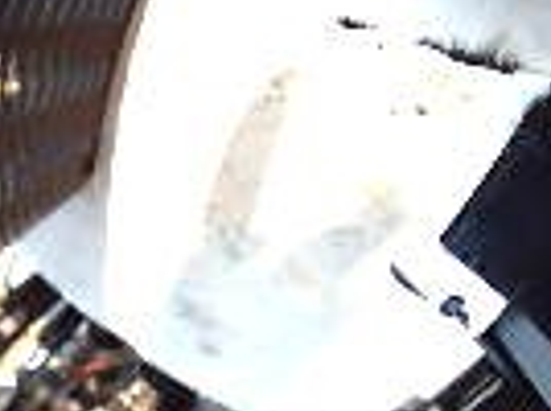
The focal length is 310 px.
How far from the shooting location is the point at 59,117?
0.13 metres

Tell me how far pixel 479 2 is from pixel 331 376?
0.863 ft

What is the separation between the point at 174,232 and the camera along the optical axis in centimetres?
19.8

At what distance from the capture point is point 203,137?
16.1 cm

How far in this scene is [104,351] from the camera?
46.1 cm

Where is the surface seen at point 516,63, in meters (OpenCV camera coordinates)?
(0.104, -0.061, 0.103)

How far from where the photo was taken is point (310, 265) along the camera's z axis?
18.0 cm

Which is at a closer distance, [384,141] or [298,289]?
[384,141]

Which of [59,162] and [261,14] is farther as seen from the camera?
[59,162]

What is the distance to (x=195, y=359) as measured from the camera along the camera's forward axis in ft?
0.90

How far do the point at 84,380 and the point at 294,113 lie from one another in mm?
542

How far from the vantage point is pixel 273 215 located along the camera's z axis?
17.1 cm

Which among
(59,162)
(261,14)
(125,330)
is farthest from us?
(125,330)

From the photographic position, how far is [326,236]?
0.17m

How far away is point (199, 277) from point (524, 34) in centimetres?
23.1

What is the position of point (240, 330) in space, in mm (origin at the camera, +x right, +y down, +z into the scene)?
(-27, 94, 229)

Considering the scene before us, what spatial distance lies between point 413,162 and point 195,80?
114 mm

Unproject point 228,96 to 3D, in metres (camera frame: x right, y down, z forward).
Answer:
(-0.024, -0.053, 0.147)

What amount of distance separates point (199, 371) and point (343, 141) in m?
0.26

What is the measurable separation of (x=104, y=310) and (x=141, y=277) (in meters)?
0.09

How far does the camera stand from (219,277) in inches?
8.10

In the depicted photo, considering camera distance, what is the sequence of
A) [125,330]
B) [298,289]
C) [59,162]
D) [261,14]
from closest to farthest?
[261,14], [59,162], [298,289], [125,330]

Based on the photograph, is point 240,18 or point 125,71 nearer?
point 240,18
